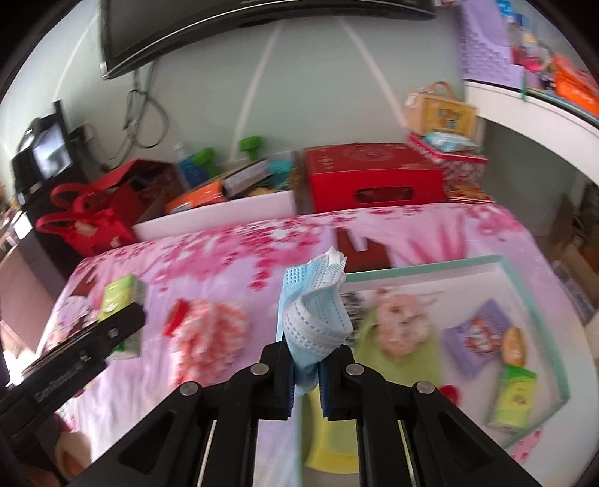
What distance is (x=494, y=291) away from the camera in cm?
23.1

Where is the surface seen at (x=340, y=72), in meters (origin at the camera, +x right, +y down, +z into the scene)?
(0.108, -0.551, 0.485)

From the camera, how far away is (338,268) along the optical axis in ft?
0.336

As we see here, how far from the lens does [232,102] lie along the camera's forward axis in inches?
21.14

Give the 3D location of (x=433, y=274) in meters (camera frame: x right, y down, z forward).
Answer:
(0.165, 0.012, 0.260)

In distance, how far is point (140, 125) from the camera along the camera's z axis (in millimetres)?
522

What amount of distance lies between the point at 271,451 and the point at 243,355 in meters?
0.111

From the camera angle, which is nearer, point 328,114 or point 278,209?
point 278,209

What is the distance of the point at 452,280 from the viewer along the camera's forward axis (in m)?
0.260

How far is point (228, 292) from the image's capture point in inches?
12.12

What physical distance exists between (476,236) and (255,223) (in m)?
0.407

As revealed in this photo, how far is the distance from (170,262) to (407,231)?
417 mm

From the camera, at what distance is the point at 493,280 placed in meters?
0.242

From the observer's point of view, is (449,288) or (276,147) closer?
(449,288)

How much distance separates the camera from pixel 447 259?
292 millimetres

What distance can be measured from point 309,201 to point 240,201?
0.155 metres

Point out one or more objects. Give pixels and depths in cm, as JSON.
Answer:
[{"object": "blue face mask", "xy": [312, 318], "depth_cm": 8.0}]

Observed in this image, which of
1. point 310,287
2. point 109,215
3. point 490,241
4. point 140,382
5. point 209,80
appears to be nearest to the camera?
point 310,287
